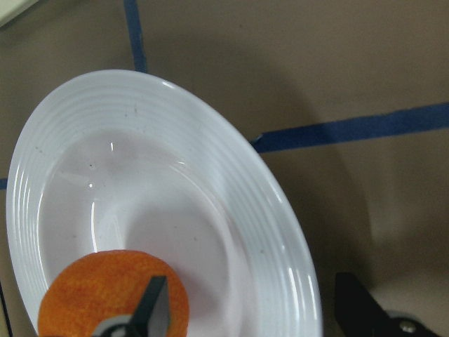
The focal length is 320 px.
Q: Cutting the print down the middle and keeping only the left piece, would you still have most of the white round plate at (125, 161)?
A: Yes.
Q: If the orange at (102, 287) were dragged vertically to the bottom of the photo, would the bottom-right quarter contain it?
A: No.
